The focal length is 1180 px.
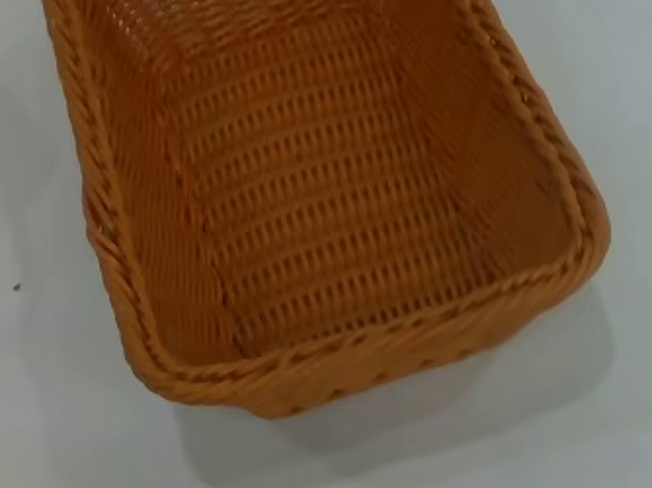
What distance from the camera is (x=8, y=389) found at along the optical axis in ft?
1.790

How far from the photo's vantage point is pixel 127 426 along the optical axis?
52.8 centimetres

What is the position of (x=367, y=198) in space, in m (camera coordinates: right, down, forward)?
(0.020, -0.022, 0.577)

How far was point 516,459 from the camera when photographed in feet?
1.640

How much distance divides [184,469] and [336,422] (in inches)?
2.69

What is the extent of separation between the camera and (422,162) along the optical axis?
0.586m

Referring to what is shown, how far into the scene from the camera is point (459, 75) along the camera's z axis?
0.553 meters

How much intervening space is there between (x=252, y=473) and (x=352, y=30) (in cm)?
25.4

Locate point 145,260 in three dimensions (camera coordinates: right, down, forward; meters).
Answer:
(-0.074, 0.007, 0.491)

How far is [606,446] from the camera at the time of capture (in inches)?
19.67

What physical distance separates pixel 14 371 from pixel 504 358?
0.223 m

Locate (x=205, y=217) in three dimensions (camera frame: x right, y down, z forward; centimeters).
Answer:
(-5.8, -1.3, 58.0)

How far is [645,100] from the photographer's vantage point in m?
0.605

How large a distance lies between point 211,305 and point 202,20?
170 millimetres

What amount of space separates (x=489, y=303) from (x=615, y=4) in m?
0.273

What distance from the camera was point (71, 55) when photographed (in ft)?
1.782

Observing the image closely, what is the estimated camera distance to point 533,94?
1.636 feet

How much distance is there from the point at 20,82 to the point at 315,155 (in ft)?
0.573
